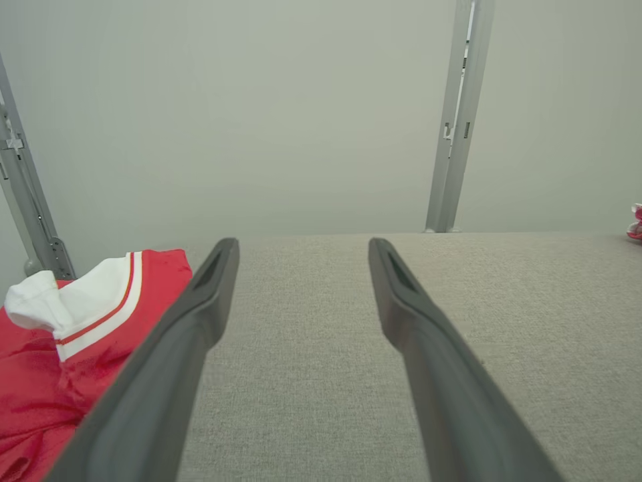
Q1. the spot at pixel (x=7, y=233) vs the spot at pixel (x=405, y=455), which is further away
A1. The spot at pixel (x=7, y=233)

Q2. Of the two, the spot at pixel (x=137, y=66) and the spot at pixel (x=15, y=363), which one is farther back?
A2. The spot at pixel (x=137, y=66)

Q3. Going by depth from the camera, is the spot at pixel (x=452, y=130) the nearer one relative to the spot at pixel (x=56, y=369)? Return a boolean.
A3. False

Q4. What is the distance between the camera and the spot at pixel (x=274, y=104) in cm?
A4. 69.7 centimetres

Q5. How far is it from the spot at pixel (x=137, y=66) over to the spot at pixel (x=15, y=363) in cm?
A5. 64.5 centimetres

